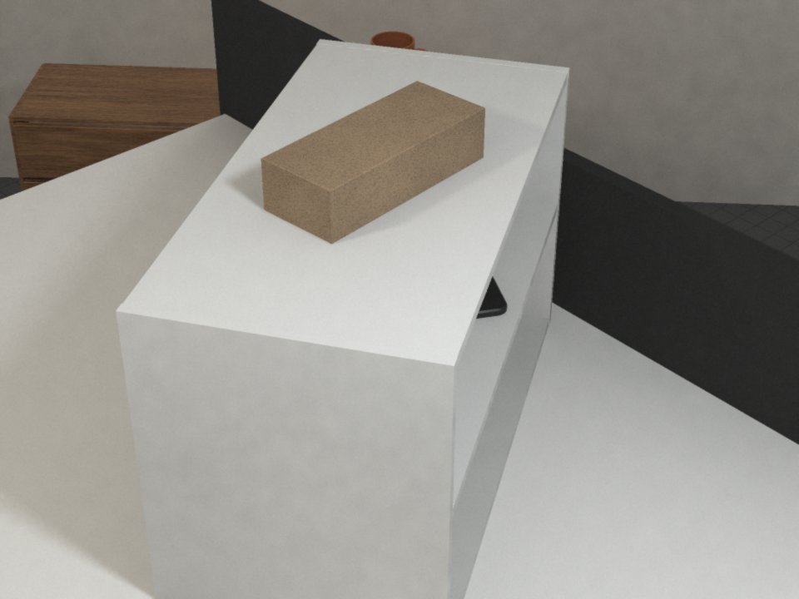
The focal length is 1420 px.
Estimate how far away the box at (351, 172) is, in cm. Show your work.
True size ≈ 20.2 cm
Edges: (271, 213), (483, 107)
Apparent size = √((483 - 271)² + (213 - 107)²) = 237 px
Distance from the camera = focal length · true size / apparent size = 1420 · 20.2 / 237 = 121.0 cm
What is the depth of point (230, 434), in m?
1.068
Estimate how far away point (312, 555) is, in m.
1.118
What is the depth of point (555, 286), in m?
1.547
